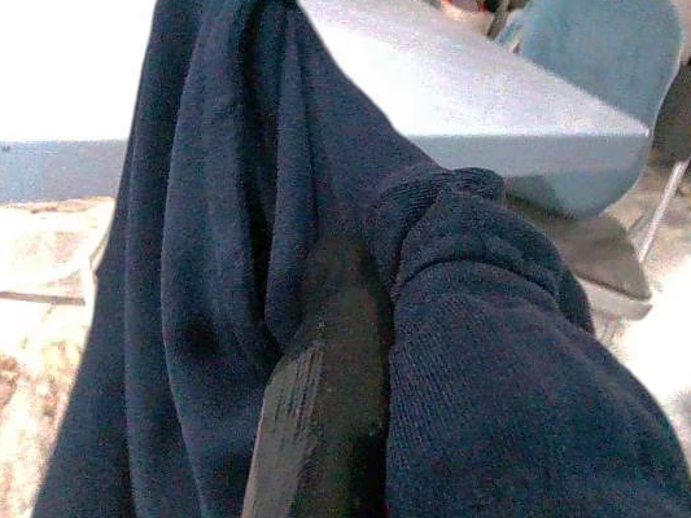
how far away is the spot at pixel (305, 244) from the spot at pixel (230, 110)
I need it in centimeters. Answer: 3.0
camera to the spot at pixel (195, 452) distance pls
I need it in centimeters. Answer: 9.7
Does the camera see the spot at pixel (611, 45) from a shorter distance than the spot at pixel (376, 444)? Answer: no
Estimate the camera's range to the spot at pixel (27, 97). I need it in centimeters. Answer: 30.6
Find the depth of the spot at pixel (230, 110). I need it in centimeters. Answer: 10.1
